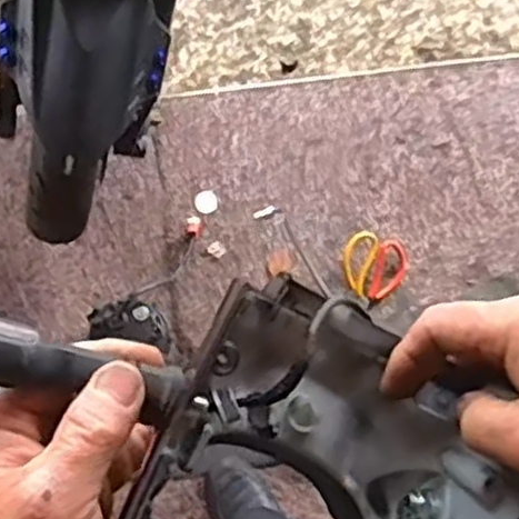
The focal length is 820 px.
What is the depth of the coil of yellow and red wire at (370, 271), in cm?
134.4
